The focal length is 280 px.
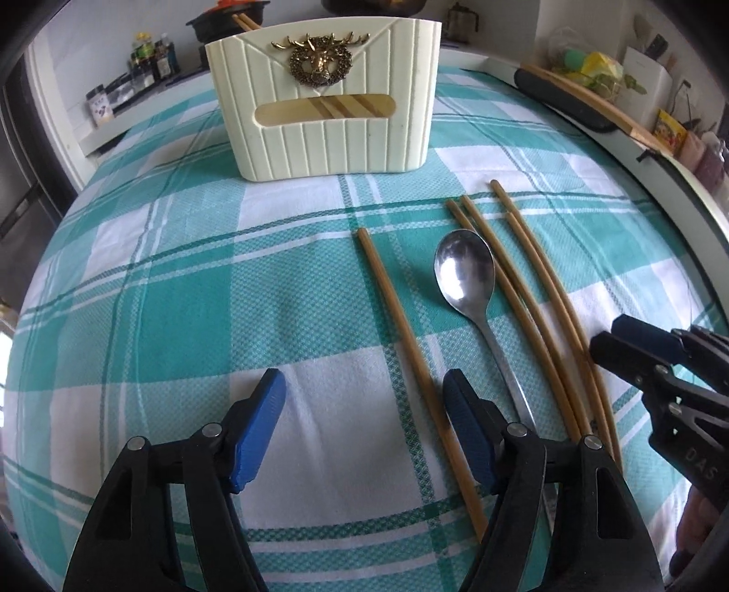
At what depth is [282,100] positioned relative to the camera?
5.79 inches

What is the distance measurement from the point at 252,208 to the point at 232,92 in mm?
90

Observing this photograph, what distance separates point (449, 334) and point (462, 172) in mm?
151

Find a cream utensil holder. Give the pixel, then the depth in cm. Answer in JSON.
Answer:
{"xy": [323, 95], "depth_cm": 14.6}

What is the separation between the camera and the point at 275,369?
11.9cm

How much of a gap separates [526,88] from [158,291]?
66.8cm

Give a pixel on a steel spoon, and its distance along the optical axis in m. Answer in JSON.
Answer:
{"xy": [464, 273], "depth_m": 0.134}

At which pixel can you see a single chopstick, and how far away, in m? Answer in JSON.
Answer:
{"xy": [391, 310], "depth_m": 0.139}

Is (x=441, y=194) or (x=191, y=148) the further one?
(x=191, y=148)

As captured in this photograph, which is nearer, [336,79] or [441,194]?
[336,79]

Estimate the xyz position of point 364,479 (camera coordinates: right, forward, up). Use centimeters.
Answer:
(0.1, 9.8, -7.2)

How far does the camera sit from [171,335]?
133 mm

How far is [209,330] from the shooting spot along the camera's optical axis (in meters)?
0.135

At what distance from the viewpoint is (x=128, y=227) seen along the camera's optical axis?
0.189 m

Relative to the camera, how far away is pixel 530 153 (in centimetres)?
24.1

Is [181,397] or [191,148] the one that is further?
[191,148]

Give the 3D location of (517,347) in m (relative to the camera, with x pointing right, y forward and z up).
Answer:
(0.080, 0.127, -0.024)

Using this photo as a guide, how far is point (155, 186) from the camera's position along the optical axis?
0.221 meters

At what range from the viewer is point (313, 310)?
141 millimetres

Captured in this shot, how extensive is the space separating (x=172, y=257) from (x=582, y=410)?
26.6cm
